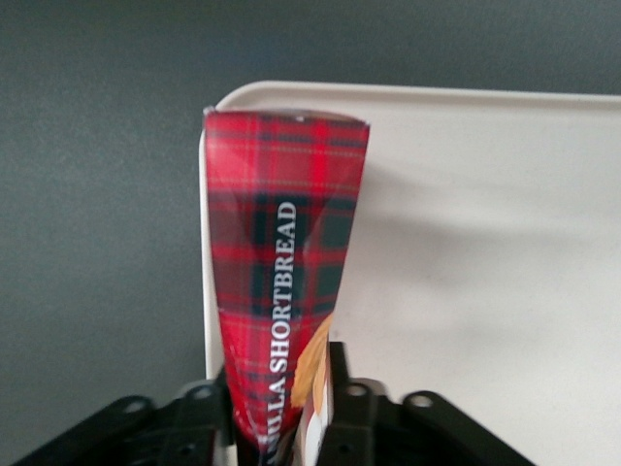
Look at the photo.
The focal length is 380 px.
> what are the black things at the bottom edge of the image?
Gripper fingers
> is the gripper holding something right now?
Yes, it is
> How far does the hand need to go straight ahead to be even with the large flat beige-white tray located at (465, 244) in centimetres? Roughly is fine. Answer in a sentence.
Looking down the gripper's axis, the fingertips are behind the large flat beige-white tray located at (465, 244) by 6 centimetres.
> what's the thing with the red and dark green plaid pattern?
A shortbread box
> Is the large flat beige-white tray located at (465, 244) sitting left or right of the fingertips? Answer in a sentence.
In the photo, the large flat beige-white tray located at (465, 244) is found to the right of the gripper.
